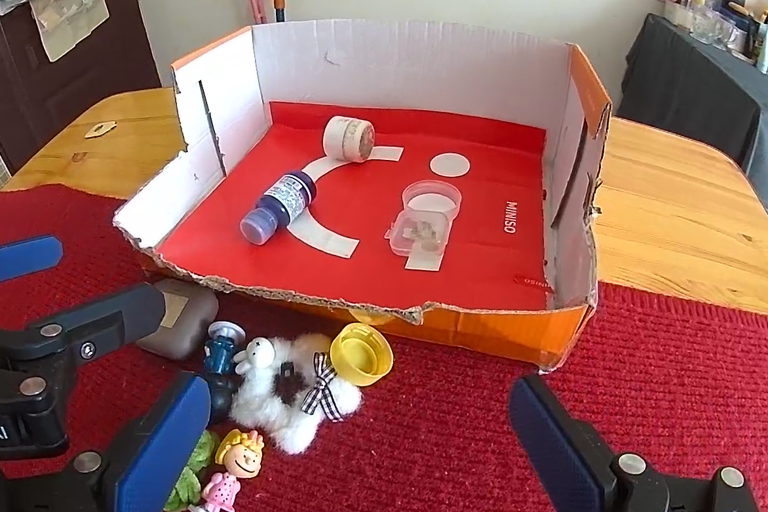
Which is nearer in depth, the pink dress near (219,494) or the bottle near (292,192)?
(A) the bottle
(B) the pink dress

(B) the pink dress

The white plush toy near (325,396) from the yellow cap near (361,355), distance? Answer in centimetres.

3.0 cm

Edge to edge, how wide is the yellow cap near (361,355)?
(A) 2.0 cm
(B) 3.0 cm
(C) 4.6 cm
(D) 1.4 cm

(B) 3.0 cm

